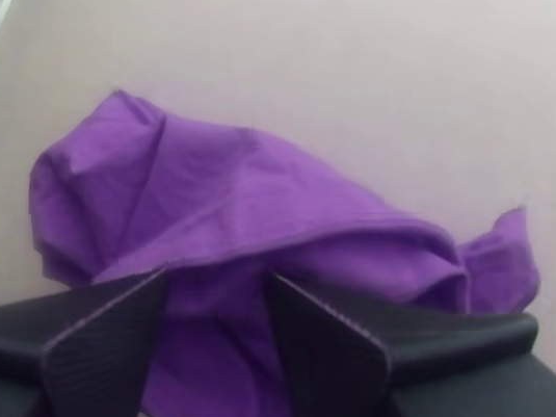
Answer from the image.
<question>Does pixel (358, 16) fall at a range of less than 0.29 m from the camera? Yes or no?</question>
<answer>yes</answer>
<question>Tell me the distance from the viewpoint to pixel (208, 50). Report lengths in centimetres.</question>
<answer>25.1 cm</answer>
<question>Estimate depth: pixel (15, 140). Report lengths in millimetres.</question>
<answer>338 mm</answer>
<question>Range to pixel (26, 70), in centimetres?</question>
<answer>35.1 cm</answer>
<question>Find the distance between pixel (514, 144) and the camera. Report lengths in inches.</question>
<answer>6.9 in</answer>
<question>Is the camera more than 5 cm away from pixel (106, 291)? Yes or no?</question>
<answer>yes</answer>
